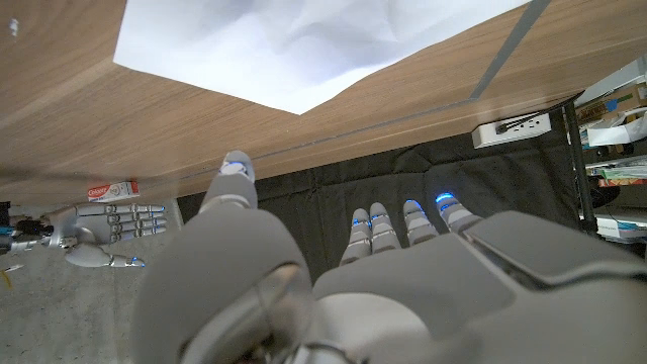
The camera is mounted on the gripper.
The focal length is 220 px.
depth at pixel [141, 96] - 0.250 m
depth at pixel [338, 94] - 0.311 m
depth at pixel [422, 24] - 0.193 m
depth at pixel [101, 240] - 0.523 m
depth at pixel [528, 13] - 0.213 m
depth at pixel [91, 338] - 0.828 m
